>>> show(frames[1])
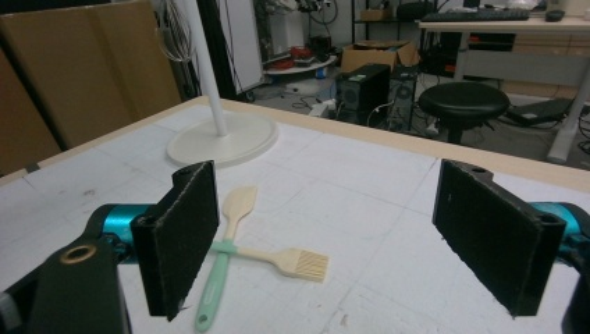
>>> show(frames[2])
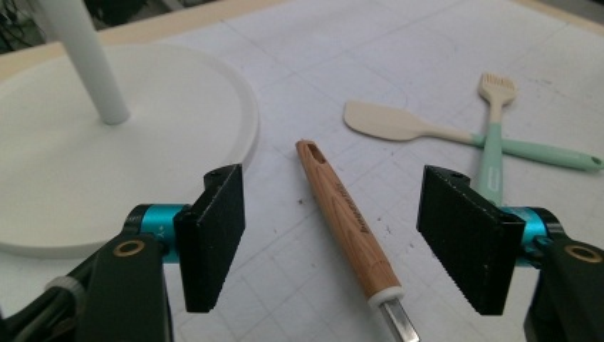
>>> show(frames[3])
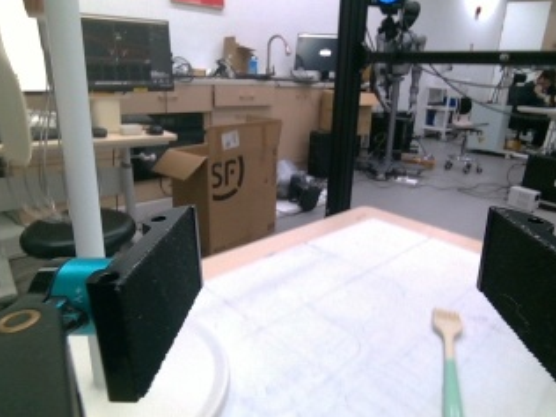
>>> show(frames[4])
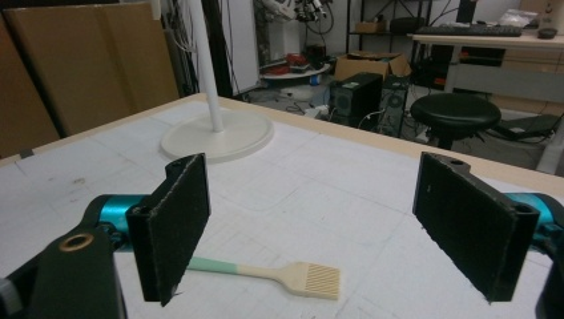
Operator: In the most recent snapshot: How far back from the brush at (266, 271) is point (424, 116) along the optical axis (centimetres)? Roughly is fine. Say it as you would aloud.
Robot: Eighty-four centimetres
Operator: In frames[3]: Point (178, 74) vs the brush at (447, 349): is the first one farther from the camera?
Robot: Yes
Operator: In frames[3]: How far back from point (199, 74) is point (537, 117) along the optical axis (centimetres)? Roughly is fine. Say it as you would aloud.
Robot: One hundred forty-six centimetres
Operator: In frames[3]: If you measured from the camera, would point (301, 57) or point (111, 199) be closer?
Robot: Point (111, 199)
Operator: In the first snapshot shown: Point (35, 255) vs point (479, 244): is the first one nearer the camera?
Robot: No
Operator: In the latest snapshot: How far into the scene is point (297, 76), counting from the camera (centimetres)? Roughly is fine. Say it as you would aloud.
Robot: Two hundred ninety-one centimetres
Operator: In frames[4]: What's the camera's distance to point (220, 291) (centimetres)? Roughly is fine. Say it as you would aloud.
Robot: Twenty-six centimetres
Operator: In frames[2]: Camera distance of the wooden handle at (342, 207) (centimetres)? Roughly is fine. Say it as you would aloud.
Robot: Eighteen centimetres
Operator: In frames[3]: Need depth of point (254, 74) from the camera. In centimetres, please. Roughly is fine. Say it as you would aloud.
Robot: Three hundred thirty-one centimetres
